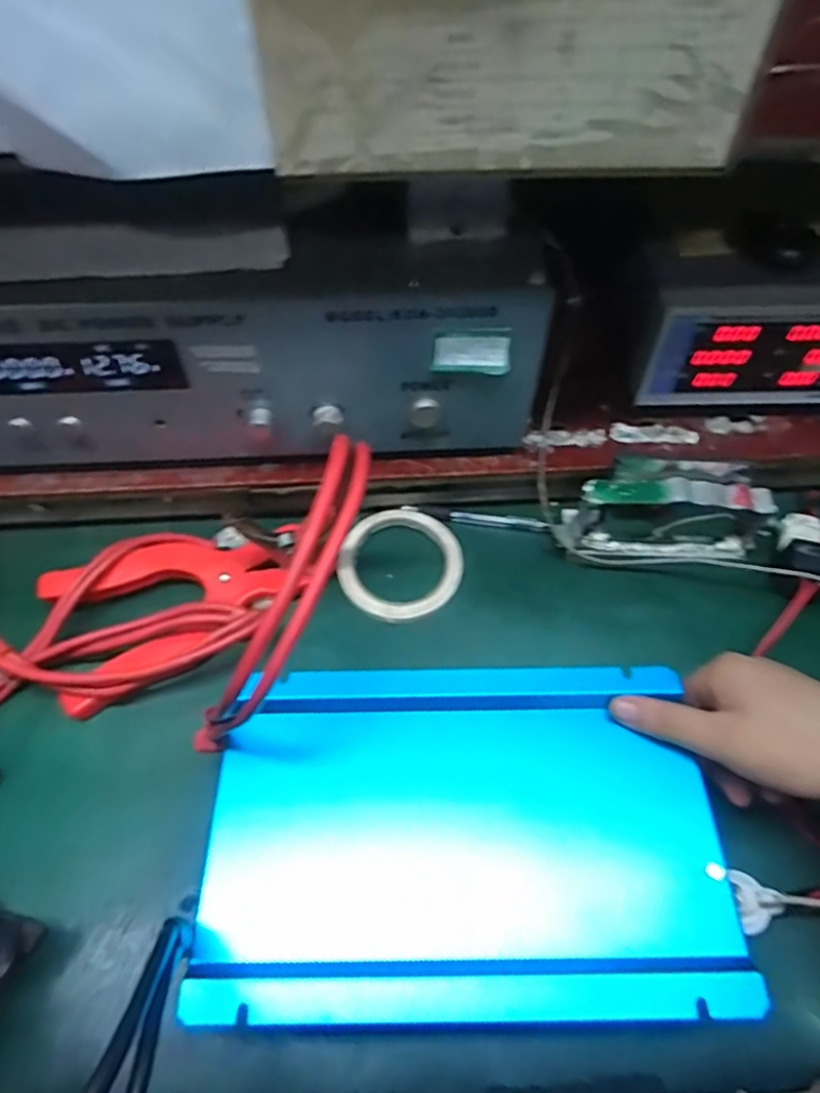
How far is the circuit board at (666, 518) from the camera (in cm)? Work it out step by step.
Opposite edges: (562, 510), (762, 527)
Actual size ≈ 15.5 cm
Size in the image = √((762 − 562)² + (527 − 510)²) = 201 px
Focal length ≈ 630 px
Depth = focal length × actual size ÷ size in the image = 630 × 15.5 ÷ 201 = 48.6 cm
